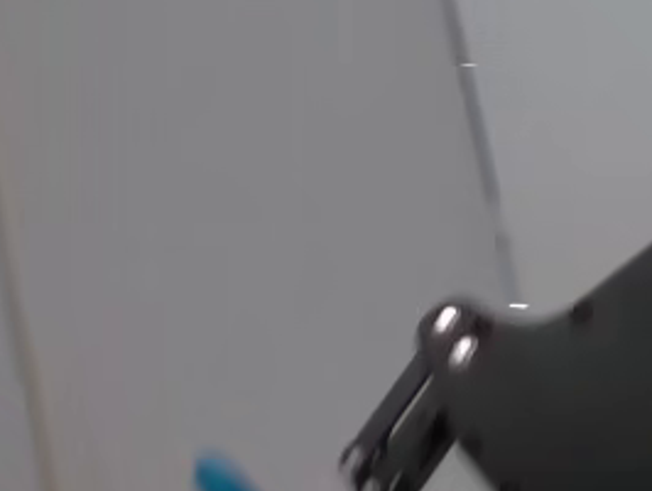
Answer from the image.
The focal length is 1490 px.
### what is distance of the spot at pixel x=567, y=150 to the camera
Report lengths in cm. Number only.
93.2

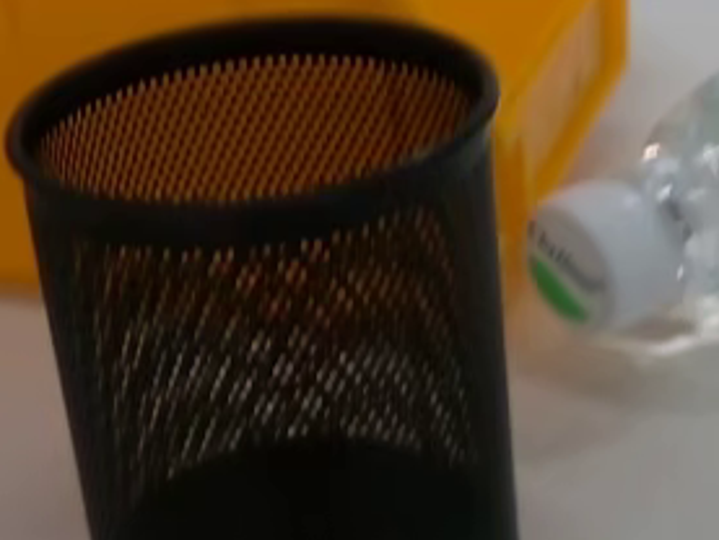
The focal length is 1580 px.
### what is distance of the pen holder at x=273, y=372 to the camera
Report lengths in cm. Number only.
25.0

